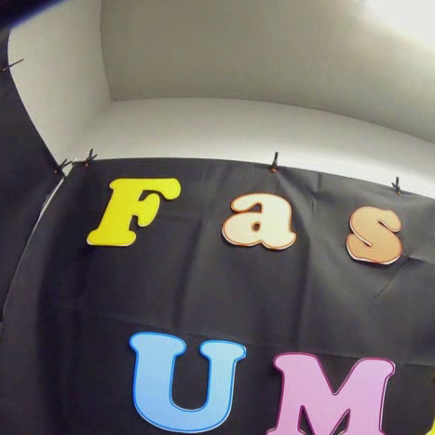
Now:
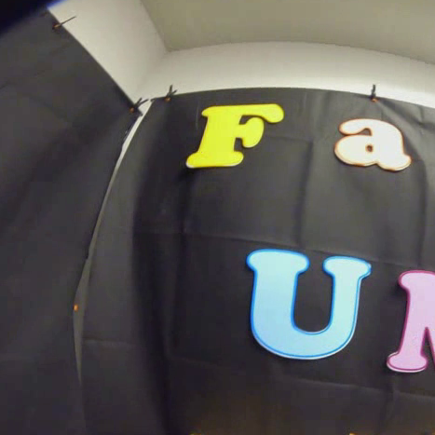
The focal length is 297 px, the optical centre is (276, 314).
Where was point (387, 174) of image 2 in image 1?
[270, 254]
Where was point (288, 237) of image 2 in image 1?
[168, 321]
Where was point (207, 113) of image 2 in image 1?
[114, 185]
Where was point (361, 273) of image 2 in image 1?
[237, 356]
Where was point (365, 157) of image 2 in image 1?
[250, 237]
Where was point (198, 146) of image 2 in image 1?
[99, 222]
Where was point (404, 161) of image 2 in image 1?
[289, 239]
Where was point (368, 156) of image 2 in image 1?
[253, 236]
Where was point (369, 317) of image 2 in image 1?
[247, 395]
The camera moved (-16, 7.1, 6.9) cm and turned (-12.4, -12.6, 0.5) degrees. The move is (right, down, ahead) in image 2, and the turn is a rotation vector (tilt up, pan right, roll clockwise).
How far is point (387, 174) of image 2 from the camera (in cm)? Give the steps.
Same point in image 1: (270, 254)
Lens distortion: too large to triangulate
Depth ≈ 75.7 cm
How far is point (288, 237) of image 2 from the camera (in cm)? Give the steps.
Same point in image 1: (168, 321)
Lens distortion: too large to triangulate
Depth ≈ 78.4 cm
